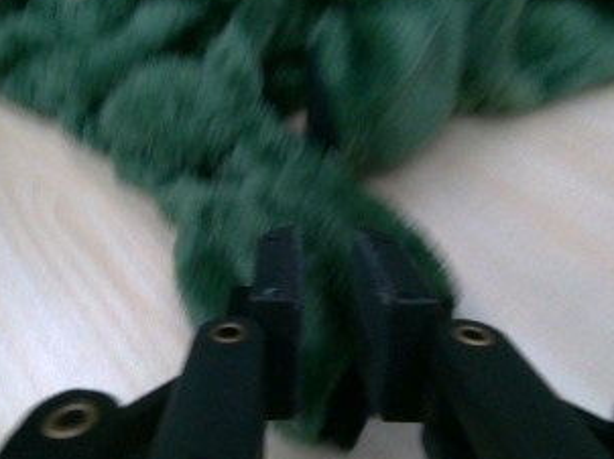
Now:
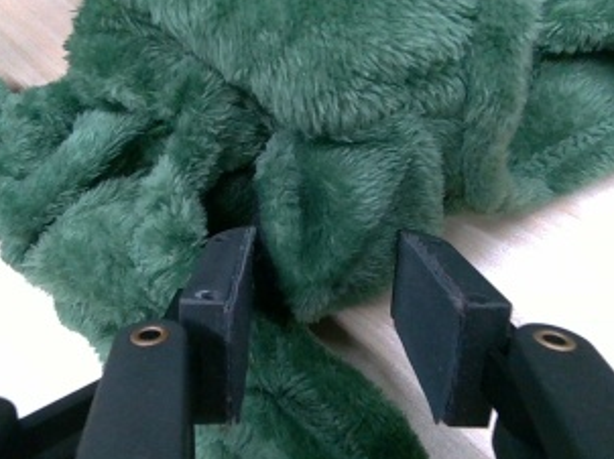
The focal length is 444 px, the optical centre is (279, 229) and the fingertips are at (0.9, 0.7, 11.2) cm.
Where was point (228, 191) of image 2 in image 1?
[282, 72]
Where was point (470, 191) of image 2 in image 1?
[480, 71]
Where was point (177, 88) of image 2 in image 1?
out of view
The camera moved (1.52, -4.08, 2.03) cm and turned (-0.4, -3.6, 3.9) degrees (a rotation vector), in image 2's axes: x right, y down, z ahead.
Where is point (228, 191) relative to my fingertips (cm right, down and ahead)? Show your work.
In image 1: (282, 72)
Lens distortion: small
Corrected for the turn = (282, 72) rotated by (0.4, 3.6, -3.9) degrees = (299, 67)
Shift in y = 67 − 191 = -124 px
Pixels from centre = 67 − 229 = -162 px
Depth = (focal length × move down − pixels from centre × move ahead) / shift = (444 × (-4.08) − (-162) × 2.03) / (-124) = (-1811.52 − (-328.86)) / (-124) = -1482.66 / (-124) = 12.0 cm
Right of the camera = (x − centre x) × depth / focal length = (228 − 279) × 12.0 / 444 = -1.4 cm
Down from the camera = (y − centre y) × depth / focal length = (191 − 229) × 12.0 / 444 = -1.0 cm
From the fingertips = (right, down, depth) − fingertips = (-1.4, -1.0, 12.0) − (0.9, 0.7, 11.2) = (-2.3, -1.7, 0.8) cm
Between the fingers? maybe
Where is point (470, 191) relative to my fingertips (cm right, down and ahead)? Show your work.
In image 1: (480, 71)
Lens distortion: small
Corrected for the turn = (480, 71) rotated by (0.4, 3.6, -3.9) degrees = (503, 48)
Shift in y = 48 − 191 = -143 px
Pixels from centre = 48 − 229 = -181 px
Depth = (focal length × move down − pixels from centre × move ahead) / shift = (444 × (-4.08) − (-181) × 2.03) / (-143) = (-1811.52 − (-367.43)) / (-143) = -1444.09 / (-143) = 10.1 cm
Right of the camera = (x − centre x) × depth / focal length = (470 − 279) × 10.1 / 444 = 4.3 cm
Down from the camera = (y − centre y) × depth / focal length = (191 − 229) × 10.1 / 444 = -0.9 cm
From the fingertips = (right, down, depth) − fingertips = (4.3, -0.9, 10.1) − (0.9, 0.7, 11.2) = (3.4, -1.6, -1.1) cm
Between the fingers? no
